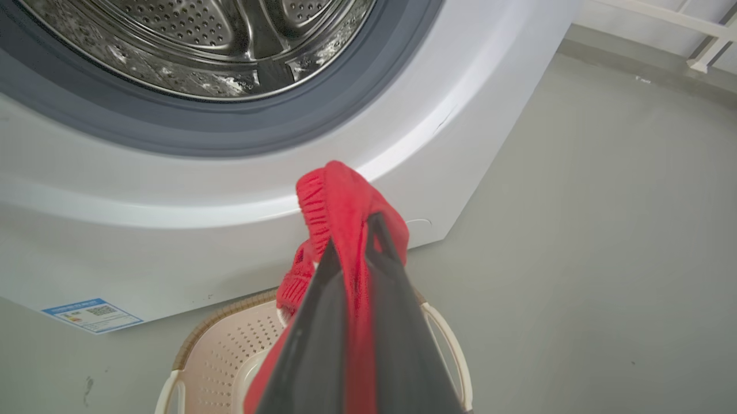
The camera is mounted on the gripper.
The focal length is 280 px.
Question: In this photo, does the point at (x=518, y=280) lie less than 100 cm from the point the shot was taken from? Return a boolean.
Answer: True

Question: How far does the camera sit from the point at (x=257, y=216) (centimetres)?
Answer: About 33.2 cm.

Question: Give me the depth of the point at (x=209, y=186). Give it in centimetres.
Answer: Roughly 29.8 cm from the viewpoint.

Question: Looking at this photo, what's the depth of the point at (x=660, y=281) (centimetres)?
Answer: It's about 55.2 cm away.

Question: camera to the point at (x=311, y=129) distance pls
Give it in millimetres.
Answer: The camera is 281 mm from the point at (x=311, y=129).

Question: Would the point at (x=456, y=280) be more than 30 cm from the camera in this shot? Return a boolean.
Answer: True

